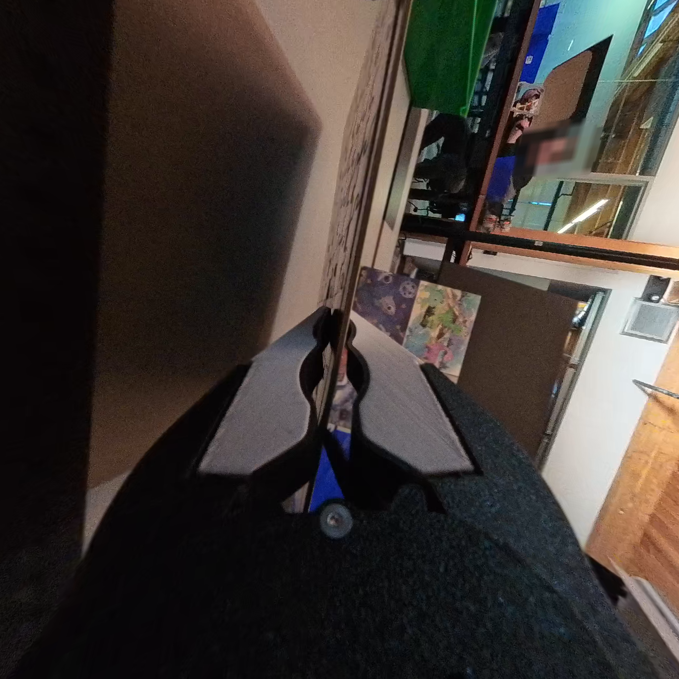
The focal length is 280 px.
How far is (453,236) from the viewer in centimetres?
153.2

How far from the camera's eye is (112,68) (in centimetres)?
12.9

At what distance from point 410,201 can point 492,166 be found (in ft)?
2.834

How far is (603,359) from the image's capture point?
10.571 ft

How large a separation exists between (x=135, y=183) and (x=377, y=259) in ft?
1.679

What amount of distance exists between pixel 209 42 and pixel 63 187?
0.426 feet

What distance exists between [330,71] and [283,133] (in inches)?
4.06

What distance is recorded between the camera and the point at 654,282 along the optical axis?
9.620 ft

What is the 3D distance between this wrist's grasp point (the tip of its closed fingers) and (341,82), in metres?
0.300

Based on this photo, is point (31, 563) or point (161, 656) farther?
point (31, 563)

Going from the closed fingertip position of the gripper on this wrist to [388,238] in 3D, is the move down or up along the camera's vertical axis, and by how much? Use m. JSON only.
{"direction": "up", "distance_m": 0.217}

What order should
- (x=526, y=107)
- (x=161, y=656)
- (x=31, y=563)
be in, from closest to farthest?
(x=161, y=656), (x=31, y=563), (x=526, y=107)

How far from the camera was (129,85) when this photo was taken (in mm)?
136

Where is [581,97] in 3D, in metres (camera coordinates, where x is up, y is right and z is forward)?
(1.278, 1.274, 1.502)

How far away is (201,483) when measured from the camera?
0.202ft

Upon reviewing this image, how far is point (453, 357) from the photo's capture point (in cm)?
51.3

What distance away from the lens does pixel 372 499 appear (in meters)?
0.093

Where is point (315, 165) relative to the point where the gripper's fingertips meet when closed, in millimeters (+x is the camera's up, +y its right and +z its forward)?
(169, -24, 149)

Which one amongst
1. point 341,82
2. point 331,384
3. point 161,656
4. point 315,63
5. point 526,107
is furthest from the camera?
point 526,107

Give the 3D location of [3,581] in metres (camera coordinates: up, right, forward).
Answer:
(-0.107, -0.148, 0.126)

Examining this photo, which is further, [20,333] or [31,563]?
[31,563]

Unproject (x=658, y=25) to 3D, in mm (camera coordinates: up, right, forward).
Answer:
(3275, 3326, 2972)

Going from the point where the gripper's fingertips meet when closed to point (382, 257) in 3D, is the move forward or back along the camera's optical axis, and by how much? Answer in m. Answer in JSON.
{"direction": "forward", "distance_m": 0.500}

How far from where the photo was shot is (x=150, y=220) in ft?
0.528

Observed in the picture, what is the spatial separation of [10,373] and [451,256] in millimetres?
1983

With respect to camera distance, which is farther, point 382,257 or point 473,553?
point 382,257

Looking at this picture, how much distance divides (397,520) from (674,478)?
4865 mm
